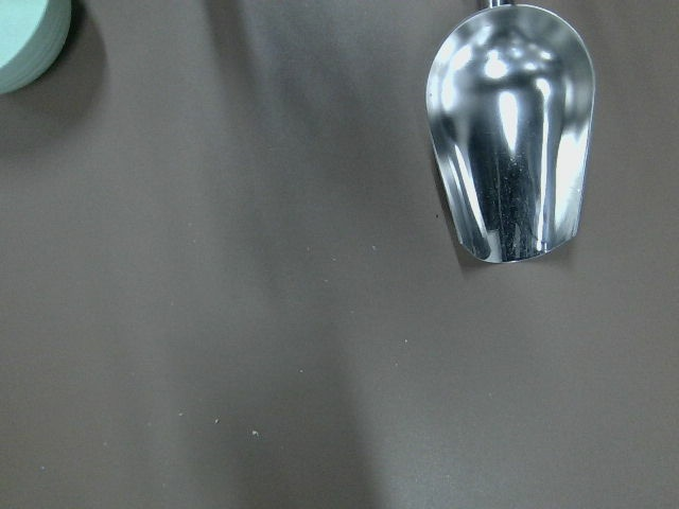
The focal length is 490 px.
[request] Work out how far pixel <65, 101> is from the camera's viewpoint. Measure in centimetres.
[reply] Looks like 34.6 cm.
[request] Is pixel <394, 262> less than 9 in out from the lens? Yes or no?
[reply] no
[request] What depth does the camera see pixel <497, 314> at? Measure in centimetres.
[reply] I'd estimate 30.9 cm.
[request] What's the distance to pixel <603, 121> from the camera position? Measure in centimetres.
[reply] Roughly 31.3 cm.
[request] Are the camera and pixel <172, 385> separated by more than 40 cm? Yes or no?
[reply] no
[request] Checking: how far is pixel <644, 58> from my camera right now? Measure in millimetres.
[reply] Maybe 313 mm.
